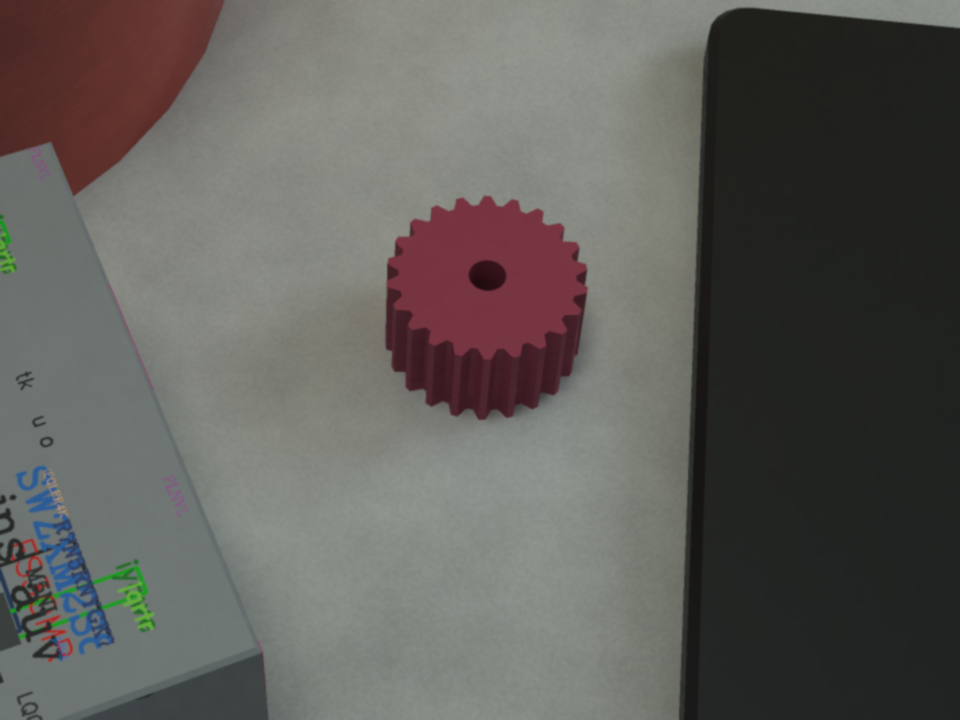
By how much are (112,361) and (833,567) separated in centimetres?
13.2

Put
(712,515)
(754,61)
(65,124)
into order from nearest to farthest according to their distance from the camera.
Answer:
(712,515)
(65,124)
(754,61)

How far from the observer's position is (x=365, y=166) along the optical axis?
43.5 centimetres

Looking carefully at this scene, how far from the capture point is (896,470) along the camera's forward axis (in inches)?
15.20

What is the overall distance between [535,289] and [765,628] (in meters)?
0.076

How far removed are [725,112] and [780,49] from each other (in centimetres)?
2.2

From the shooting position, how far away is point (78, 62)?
1.308 ft

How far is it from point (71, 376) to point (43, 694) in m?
0.054

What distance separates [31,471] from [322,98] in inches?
5.83

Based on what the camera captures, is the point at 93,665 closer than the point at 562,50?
Yes

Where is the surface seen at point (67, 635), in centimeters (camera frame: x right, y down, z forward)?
(-5.9, 3.9, 30.4)

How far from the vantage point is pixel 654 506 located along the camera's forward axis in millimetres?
393

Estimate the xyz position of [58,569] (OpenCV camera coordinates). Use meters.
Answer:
(-0.062, 0.031, 0.310)

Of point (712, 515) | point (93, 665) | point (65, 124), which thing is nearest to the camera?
point (93, 665)

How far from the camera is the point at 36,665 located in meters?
0.301

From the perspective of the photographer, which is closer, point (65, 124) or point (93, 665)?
point (93, 665)

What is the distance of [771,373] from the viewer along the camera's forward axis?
0.396 metres

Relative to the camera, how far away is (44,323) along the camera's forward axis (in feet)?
1.096

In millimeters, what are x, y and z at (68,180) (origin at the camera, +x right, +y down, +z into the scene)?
(-82, -36, 421)

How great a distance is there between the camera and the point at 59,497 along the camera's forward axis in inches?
12.47

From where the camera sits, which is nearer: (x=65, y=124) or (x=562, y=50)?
(x=65, y=124)

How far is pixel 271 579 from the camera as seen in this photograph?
15.00 inches
